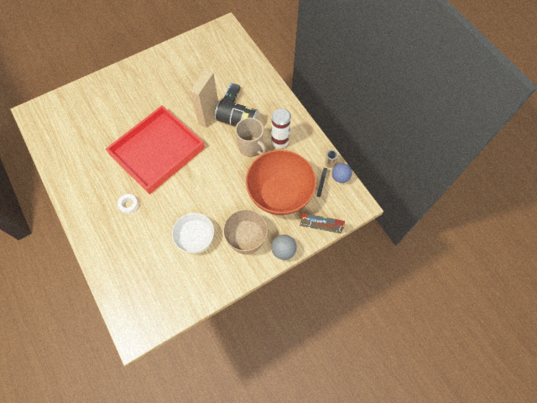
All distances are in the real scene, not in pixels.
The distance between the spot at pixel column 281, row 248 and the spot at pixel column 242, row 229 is 14 cm.
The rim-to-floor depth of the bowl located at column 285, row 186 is 7 cm.
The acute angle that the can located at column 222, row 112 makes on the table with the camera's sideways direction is 20 deg.
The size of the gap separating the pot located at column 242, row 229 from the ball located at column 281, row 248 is 2 cm.
